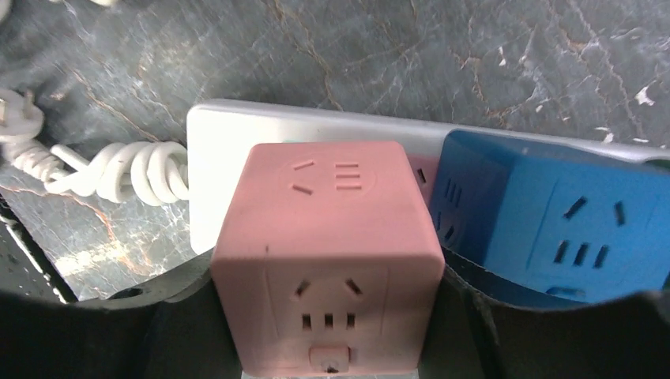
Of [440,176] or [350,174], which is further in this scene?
[440,176]

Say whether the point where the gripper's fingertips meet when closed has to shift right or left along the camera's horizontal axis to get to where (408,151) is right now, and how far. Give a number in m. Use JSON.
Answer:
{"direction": "right", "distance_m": 0.036}

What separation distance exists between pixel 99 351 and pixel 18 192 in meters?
0.210

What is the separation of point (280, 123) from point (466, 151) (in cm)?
7.8

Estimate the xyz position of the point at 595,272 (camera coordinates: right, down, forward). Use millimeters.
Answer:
(81, 25, 105)

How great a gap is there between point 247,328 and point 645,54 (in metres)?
0.218

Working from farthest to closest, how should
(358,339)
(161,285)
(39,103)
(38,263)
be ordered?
(38,263) > (39,103) > (358,339) > (161,285)

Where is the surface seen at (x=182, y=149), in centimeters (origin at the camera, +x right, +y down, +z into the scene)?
(-7.9, -2.1, 17.8)

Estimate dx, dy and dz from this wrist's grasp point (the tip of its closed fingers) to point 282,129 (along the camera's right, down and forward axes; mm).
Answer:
(-21, -44, 2)

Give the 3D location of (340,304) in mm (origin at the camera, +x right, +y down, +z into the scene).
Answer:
(2, 32, 97)

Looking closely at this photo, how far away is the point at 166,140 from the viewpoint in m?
0.185

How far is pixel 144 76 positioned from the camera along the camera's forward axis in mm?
174

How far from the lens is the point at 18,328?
0.126 ft

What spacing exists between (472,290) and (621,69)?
168 millimetres

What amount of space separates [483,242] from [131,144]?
0.539ft

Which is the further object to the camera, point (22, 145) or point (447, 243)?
point (22, 145)

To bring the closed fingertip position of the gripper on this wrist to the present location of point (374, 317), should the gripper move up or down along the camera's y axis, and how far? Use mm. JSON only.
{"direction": "down", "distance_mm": 20}

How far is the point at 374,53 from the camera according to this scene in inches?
6.63

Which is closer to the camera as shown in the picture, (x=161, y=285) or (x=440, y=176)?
(x=161, y=285)

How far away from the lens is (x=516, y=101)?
0.175 metres

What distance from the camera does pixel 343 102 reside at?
6.95 inches

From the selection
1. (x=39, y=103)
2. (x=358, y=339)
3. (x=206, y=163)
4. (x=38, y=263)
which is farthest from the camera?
(x=38, y=263)

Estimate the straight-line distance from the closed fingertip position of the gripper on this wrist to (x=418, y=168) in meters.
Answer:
0.049

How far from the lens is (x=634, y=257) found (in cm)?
10.3

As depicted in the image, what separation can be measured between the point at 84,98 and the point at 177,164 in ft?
0.210

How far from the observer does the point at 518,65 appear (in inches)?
6.65

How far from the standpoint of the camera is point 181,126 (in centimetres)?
18.2
